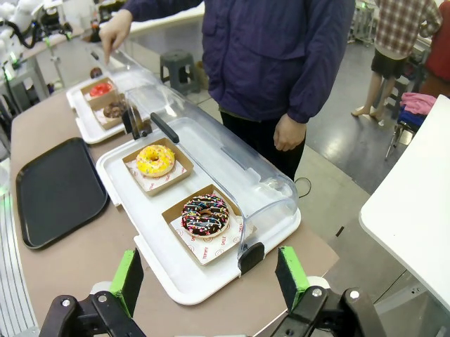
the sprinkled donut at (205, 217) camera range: 48.2 centimetres
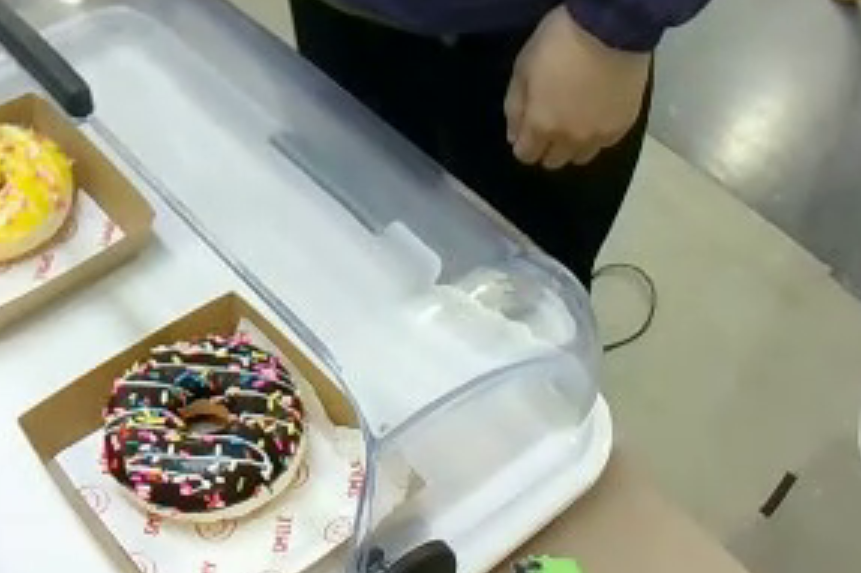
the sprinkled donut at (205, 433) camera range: 48.9 centimetres
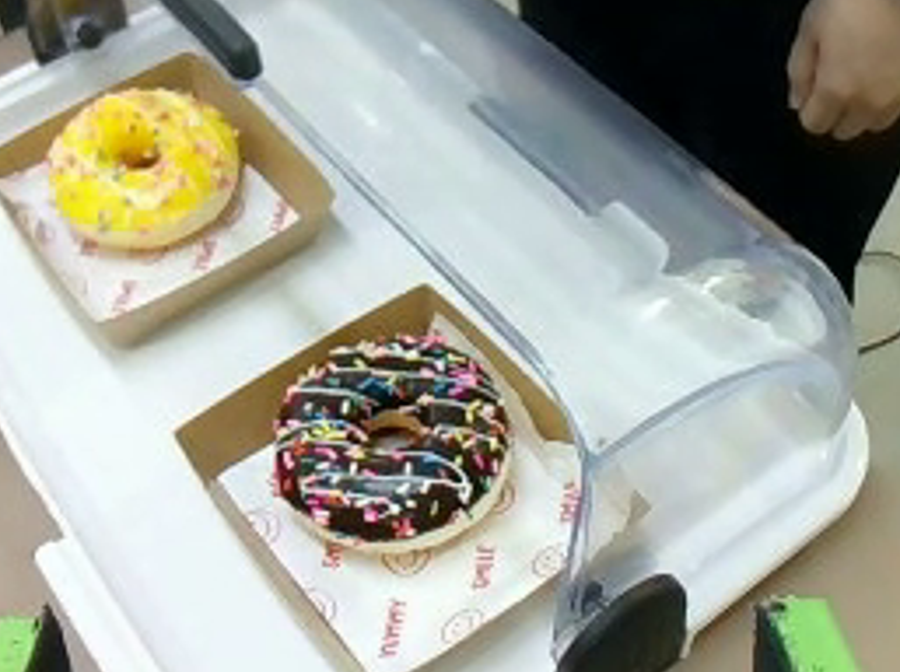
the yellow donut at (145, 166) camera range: 61.2 centimetres
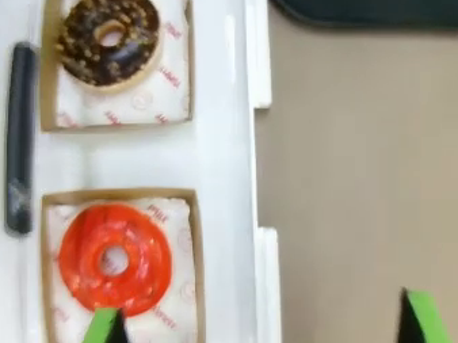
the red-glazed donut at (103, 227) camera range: 37.4 centimetres
